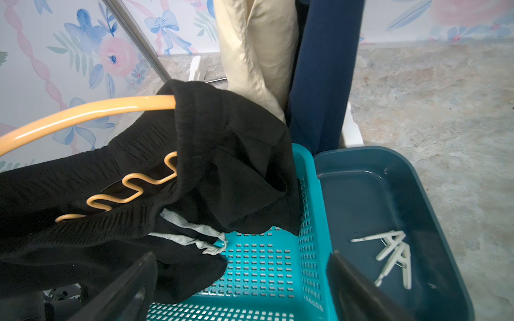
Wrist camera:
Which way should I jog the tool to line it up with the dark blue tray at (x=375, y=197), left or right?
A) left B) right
B) right
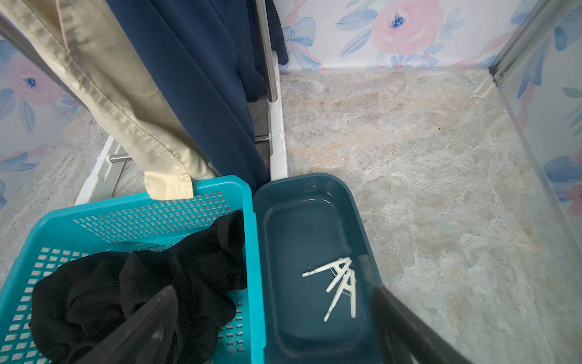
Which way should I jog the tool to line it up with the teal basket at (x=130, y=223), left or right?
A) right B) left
B) left
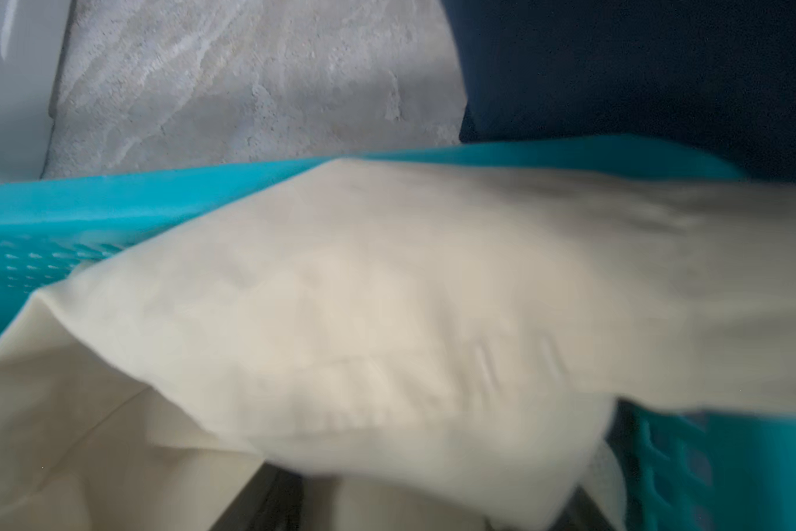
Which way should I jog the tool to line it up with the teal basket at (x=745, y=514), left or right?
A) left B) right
B) right
